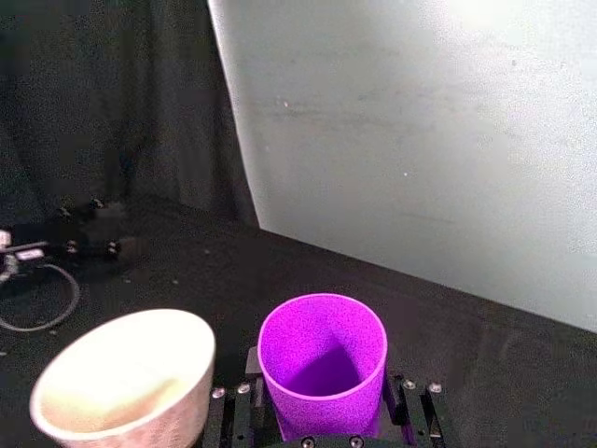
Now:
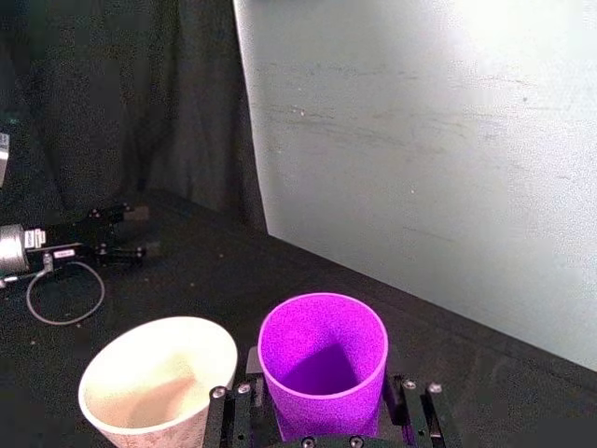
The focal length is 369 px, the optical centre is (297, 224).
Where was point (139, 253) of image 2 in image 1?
[112, 248]
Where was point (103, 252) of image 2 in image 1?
[72, 250]
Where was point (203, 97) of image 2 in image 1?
[184, 96]
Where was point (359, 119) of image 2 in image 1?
[344, 104]
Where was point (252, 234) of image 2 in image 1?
[240, 228]
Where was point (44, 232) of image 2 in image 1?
[7, 233]
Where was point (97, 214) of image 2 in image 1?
[66, 212]
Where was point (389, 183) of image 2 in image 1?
[380, 167]
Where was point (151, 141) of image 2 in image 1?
[133, 144]
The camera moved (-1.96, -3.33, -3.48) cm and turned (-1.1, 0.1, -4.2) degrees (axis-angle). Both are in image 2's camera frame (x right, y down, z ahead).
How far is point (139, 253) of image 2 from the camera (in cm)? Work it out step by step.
Same point in image 1: (112, 248)
Lens distortion: small
Corrected for the turn = (112, 248) rotated by (1.1, -0.1, 4.2) degrees = (110, 227)
Parallax in x = 110 − 139 = -29 px
Pixels from centre = 110 − 297 = -187 px
Depth = (focal length × move right − pixels from centre × move ahead) / parallax = (369 × (-1.96) − (-187) × (-3.48)) / (-29) = (-723.24 − 650.76) / (-29) = -1374 / (-29) = 47.4 cm
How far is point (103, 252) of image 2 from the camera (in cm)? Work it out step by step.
Same point in image 1: (72, 250)
Lens distortion: small
Corrected for the turn = (72, 250) rotated by (1.1, -0.1, 4.2) degrees = (70, 226)
Parallax in x = 70 − 103 = -33 px
Pixels from centre = 70 − 297 = -227 px
Depth = (focal length × move right − pixels from centre × move ahead) / parallax = (369 × (-1.96) − (-227) × (-3.48)) / (-33) = (-723.24 − 789.96) / (-33) = -1513.2 / (-33) = 45.9 cm
